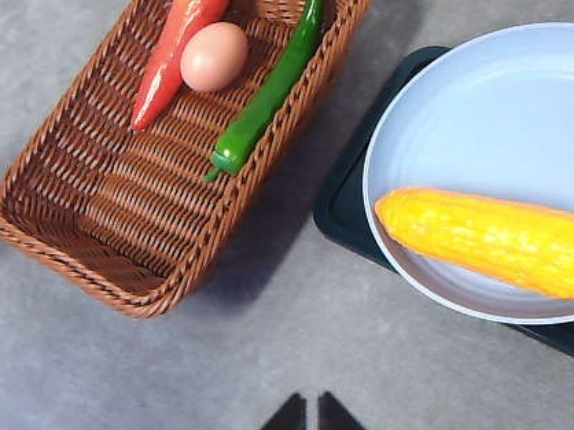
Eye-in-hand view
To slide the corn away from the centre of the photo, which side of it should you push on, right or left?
left
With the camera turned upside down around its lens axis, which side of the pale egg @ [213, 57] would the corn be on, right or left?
left
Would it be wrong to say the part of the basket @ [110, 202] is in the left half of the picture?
no
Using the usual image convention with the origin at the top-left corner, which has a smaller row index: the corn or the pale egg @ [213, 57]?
the pale egg
